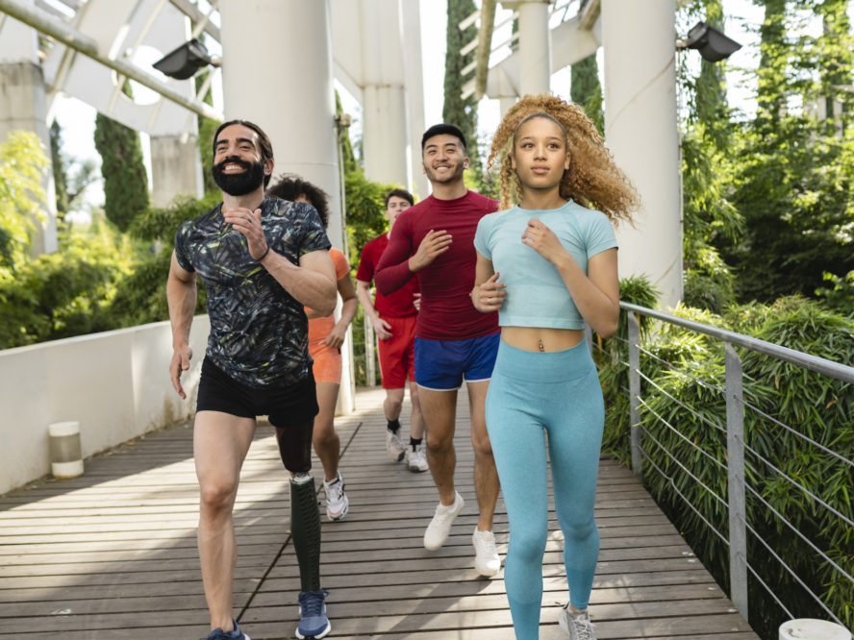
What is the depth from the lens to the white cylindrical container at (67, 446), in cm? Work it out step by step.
Opposite edges: (62, 421), (68, 478)
Actual span across the line of sight ~ 37.4 cm
Span in pixels = sqrt((68 - 62)**2 + (478 - 421)**2) = 57 px
Focal length ~ 940 px
Depth = focal length * actual span / span in pixels = 940 * 37.4 / 57 = 616.8 cm
